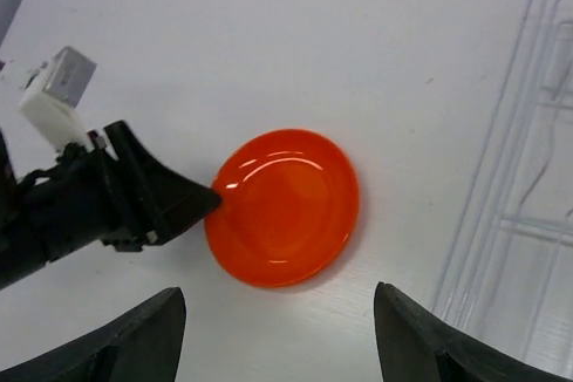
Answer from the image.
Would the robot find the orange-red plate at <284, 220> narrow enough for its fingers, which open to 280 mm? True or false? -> True
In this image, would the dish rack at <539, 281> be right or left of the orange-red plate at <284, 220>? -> right
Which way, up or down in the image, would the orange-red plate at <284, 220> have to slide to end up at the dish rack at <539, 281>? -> down
